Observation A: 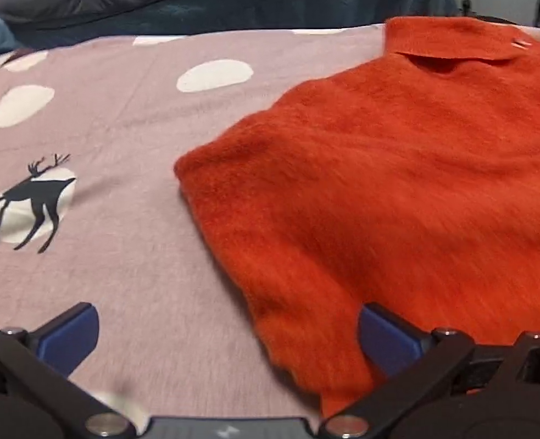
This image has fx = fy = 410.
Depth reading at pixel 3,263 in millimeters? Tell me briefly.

Approximately 231 mm.

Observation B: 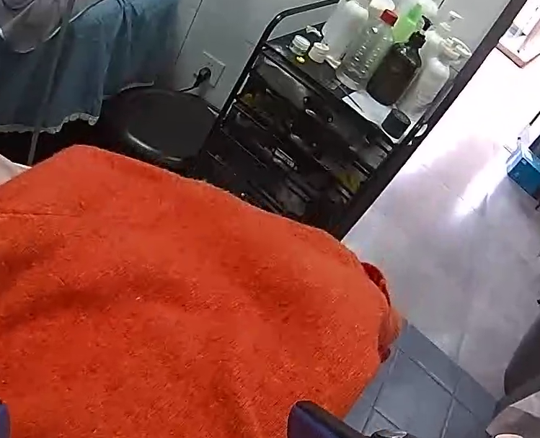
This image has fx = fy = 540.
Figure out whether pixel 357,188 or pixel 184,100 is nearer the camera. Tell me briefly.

Going with pixel 357,188.

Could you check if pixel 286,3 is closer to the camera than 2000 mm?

Yes

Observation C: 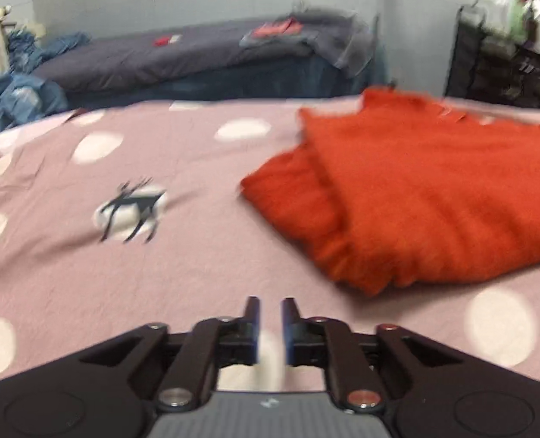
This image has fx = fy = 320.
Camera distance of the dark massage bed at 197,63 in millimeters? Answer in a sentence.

Its depth is about 888 mm.

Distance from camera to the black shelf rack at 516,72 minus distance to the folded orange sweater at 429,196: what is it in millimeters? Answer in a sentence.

I'd say 571 mm.

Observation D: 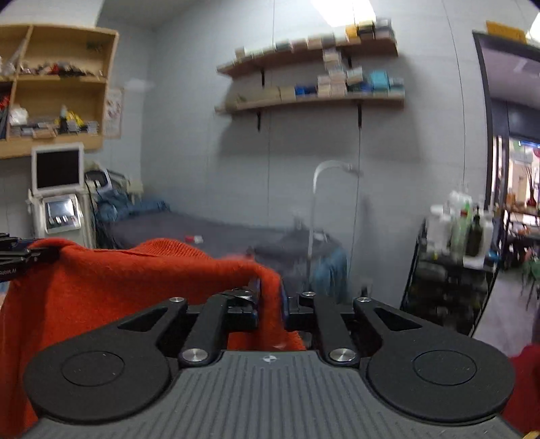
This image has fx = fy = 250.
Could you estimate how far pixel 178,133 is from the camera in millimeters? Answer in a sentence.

The camera is 2070 mm from pixel 178,133.

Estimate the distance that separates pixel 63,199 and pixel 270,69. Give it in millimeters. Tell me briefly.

1529 mm or so.

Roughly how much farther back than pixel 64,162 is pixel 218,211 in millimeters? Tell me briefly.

Around 905 mm, I think.

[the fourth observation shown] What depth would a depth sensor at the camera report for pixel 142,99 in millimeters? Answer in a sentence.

It's about 2282 mm away.

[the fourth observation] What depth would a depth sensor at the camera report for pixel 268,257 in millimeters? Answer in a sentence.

I'd estimate 989 mm.

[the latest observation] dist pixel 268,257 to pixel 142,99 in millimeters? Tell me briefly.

Estimated: 2493 mm.

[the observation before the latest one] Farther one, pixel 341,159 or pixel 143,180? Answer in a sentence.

Pixel 143,180 is further.

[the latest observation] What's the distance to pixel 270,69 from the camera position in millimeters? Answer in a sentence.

It's roughly 1451 mm from the lens.

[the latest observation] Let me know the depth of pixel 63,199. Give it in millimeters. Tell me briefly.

1050 mm.

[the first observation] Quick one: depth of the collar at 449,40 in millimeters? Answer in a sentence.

The camera is 308 mm from the collar at 449,40.

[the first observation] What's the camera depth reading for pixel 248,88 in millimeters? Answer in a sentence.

The depth is 337 mm.

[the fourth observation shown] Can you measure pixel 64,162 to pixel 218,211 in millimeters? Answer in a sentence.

They're about 1216 mm apart.

